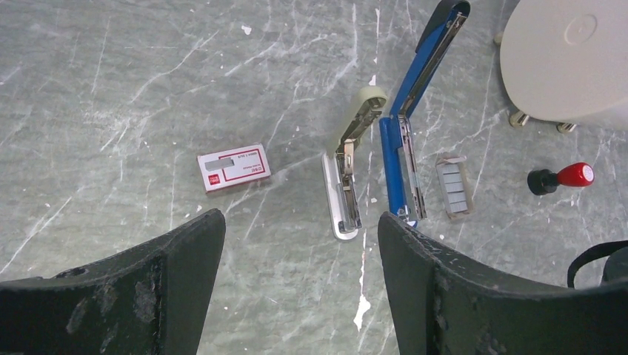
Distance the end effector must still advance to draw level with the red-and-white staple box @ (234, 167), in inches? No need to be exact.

5in more.

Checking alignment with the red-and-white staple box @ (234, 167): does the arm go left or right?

Looks like left.

